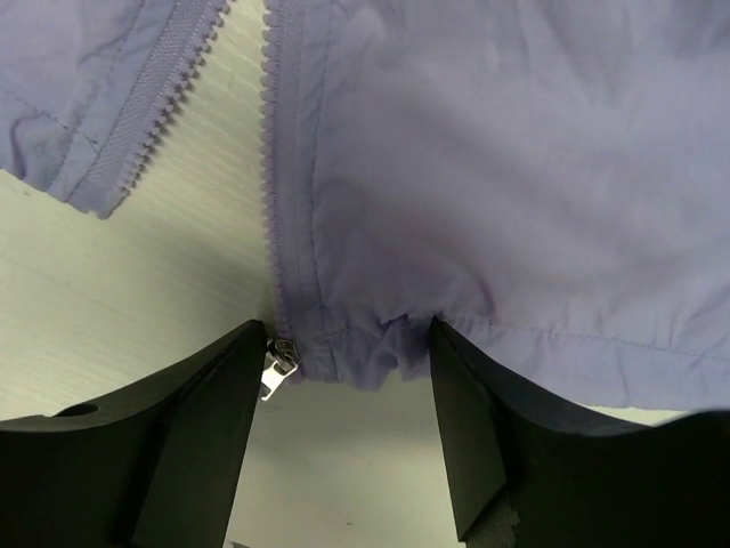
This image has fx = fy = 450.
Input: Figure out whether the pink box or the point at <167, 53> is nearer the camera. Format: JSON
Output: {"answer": null}
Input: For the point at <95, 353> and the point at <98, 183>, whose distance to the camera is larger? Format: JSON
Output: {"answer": "point at <95, 353>"}
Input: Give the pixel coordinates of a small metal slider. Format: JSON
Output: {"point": [277, 368]}
